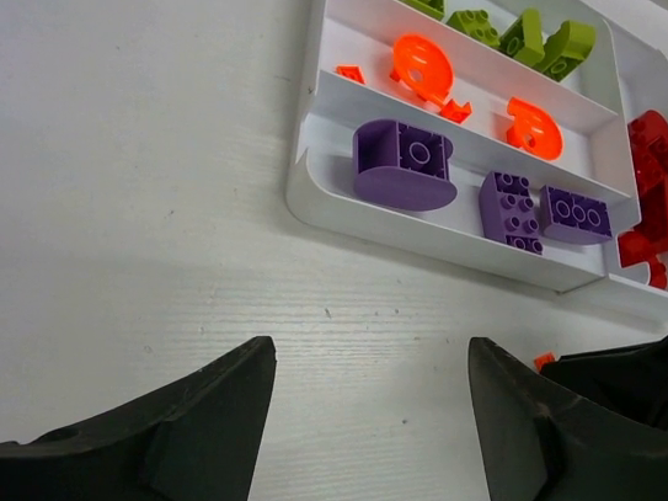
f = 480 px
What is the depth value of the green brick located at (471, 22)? 362mm
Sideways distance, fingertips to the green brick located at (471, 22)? right: 64mm
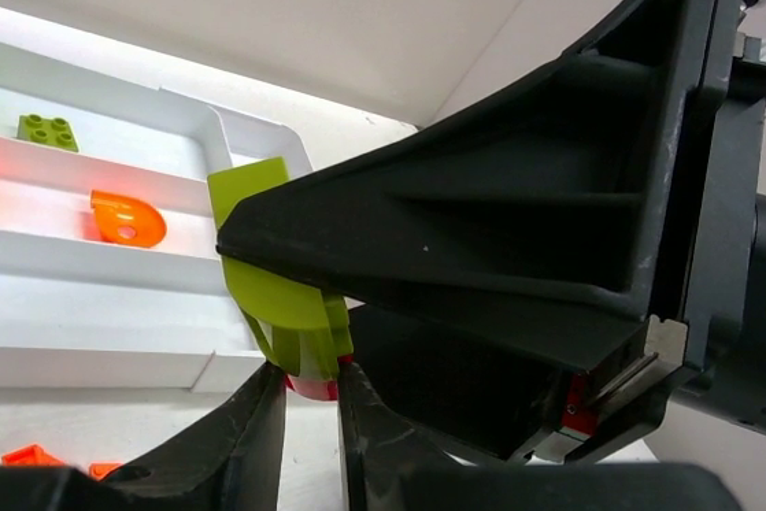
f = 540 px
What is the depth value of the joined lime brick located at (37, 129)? 359mm
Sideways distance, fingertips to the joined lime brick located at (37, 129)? left: 198mm
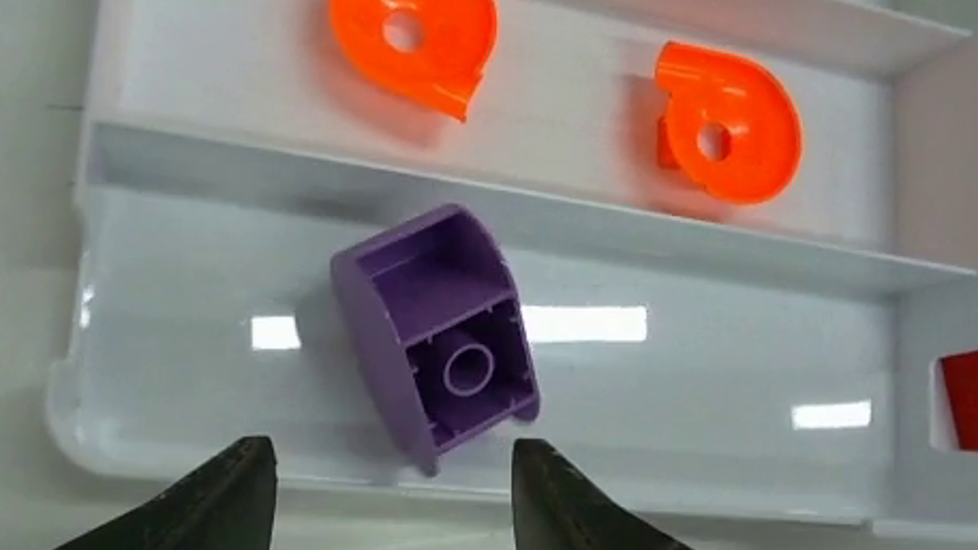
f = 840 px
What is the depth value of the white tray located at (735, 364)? 266mm
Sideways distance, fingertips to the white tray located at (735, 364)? right: 101mm
